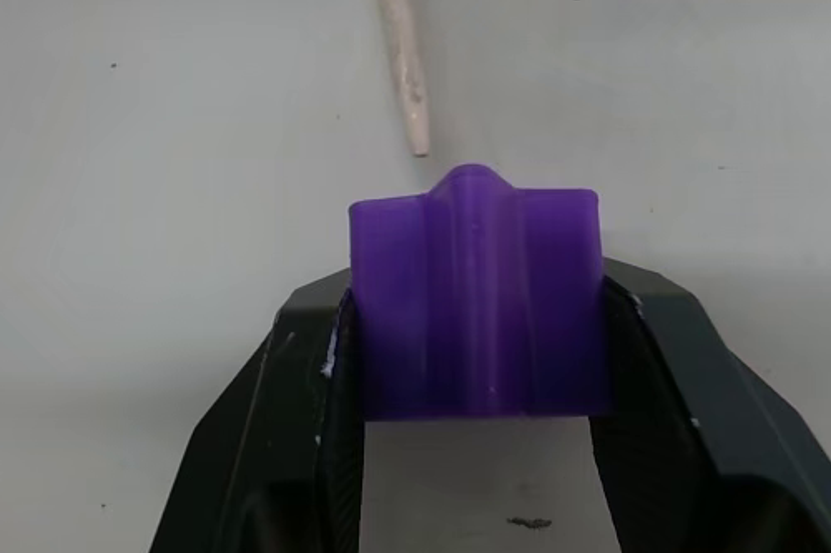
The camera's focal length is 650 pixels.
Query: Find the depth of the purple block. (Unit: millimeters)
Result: It's roughly 75 mm from the lens.
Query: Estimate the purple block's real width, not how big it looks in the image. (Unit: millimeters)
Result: Best guess: 30 mm.
